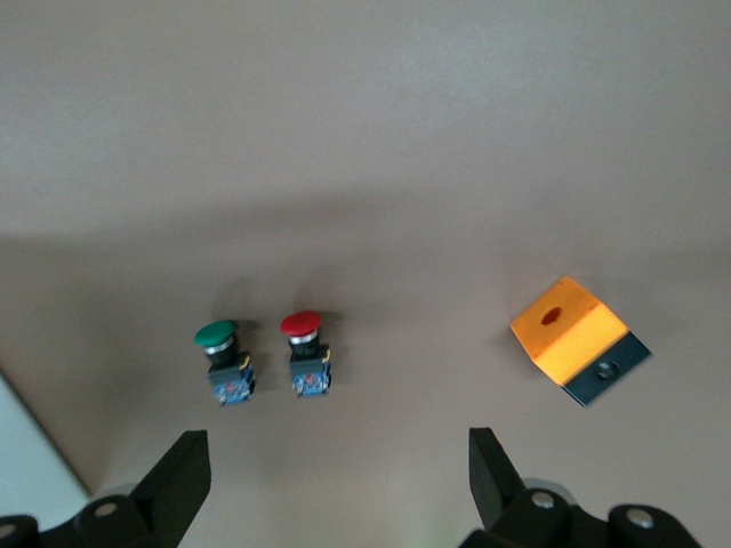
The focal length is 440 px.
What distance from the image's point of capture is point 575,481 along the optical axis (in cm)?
48.7

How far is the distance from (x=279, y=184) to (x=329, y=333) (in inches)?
6.03

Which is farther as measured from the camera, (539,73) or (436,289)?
(436,289)

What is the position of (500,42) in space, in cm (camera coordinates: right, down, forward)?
(10.9, -19.1, 35.8)

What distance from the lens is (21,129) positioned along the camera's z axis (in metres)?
0.392

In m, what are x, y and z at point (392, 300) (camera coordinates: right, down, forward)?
(0.024, 0.024, 0.429)

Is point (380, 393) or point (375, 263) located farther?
point (380, 393)

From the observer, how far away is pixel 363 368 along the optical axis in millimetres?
453

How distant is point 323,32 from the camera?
361mm

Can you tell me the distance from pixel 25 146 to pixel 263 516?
458 millimetres

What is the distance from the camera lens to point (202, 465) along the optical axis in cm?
14.5

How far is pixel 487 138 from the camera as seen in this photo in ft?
1.251

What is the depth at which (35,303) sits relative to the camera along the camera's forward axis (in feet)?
1.451

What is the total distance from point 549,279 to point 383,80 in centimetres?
23.6

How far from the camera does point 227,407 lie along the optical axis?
473 millimetres

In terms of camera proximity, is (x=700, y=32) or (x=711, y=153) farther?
(x=711, y=153)

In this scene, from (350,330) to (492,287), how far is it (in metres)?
0.145

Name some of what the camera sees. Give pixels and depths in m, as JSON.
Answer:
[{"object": "orange square block", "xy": [577, 337], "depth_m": 0.354}, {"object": "red button", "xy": [304, 343], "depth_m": 0.413}, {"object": "green-capped button", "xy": [221, 355], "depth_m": 0.423}]
